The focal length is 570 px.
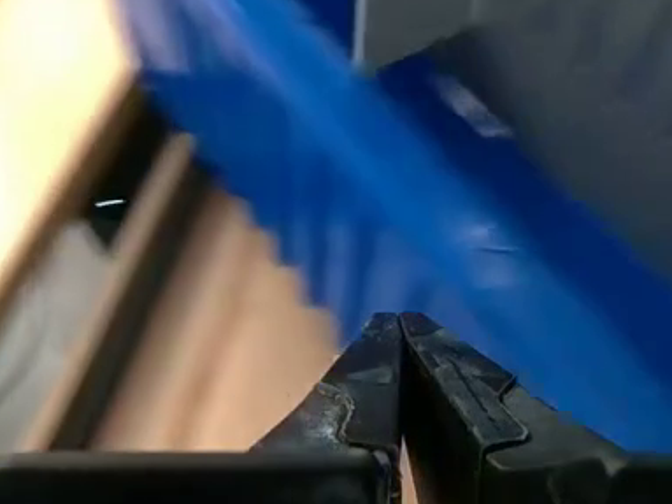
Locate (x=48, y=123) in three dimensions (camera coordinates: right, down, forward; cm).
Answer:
(-20.0, -8.9, 39.6)

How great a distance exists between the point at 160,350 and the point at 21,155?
172mm

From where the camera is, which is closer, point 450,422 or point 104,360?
point 450,422

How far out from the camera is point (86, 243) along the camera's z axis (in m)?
0.36

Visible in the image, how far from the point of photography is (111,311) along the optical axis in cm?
33.6

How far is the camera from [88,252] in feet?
1.17

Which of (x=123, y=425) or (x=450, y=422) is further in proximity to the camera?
(x=123, y=425)

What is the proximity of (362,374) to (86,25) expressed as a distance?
46.5 centimetres

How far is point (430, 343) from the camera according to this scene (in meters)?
0.09

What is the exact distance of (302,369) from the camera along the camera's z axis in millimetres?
316

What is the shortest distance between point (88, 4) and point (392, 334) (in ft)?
1.57

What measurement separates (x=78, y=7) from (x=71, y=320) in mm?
275

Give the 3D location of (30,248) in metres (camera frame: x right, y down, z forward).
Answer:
(-0.186, -0.002, 0.349)

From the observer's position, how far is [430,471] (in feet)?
0.27

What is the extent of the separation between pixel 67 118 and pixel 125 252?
0.381 feet

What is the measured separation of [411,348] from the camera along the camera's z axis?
0.288 feet

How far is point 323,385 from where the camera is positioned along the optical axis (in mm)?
74

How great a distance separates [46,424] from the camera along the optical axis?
0.30 meters

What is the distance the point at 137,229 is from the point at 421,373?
1.033 feet

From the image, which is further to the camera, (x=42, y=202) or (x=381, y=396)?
(x=42, y=202)

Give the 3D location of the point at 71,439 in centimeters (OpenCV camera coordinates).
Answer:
(-13.8, 9.8, 30.1)
